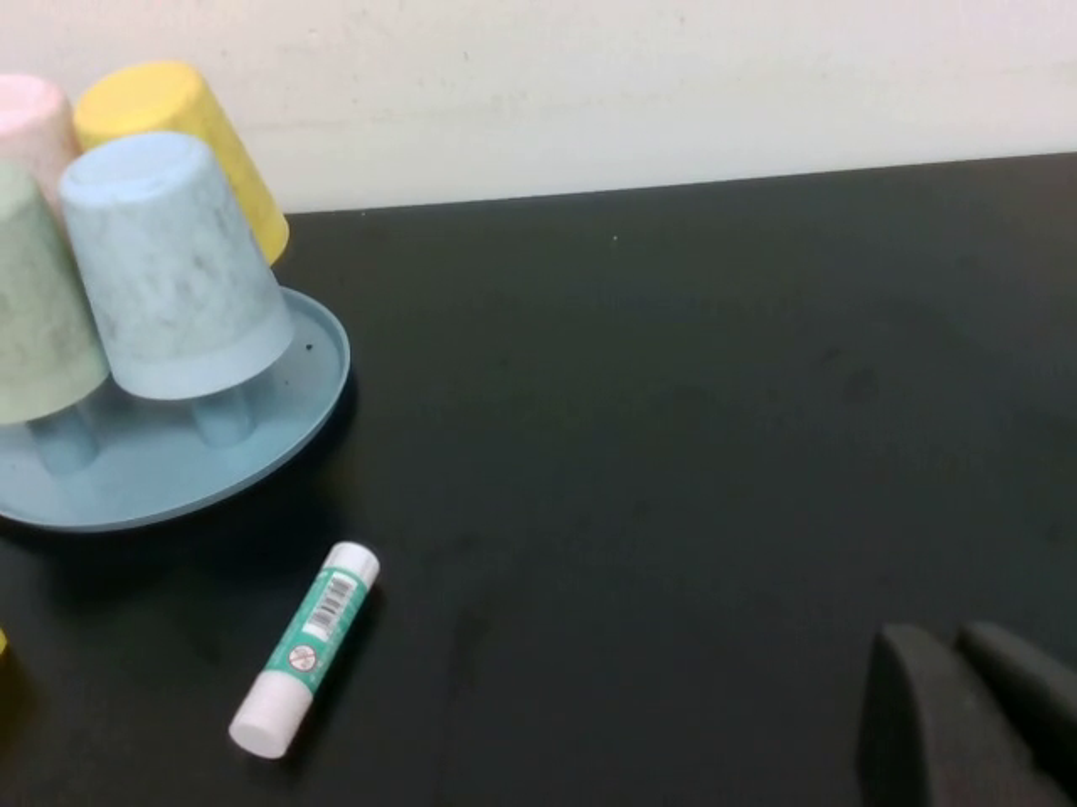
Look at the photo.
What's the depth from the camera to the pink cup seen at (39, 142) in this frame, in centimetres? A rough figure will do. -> About 37 cm.
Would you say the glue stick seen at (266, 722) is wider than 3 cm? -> Nope.
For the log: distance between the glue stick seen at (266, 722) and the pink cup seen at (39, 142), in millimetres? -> About 226 mm.
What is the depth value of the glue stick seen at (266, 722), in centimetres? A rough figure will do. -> About 30 cm.
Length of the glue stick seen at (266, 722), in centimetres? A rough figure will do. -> About 8 cm.
